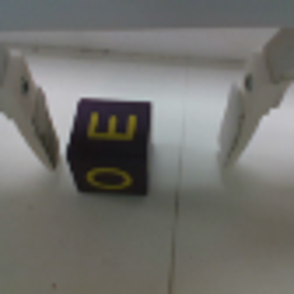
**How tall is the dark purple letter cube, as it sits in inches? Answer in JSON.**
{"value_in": 1.4}

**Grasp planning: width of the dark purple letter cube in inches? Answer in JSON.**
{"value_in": 1.3}

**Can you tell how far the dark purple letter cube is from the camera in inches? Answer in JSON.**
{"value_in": 6.4}

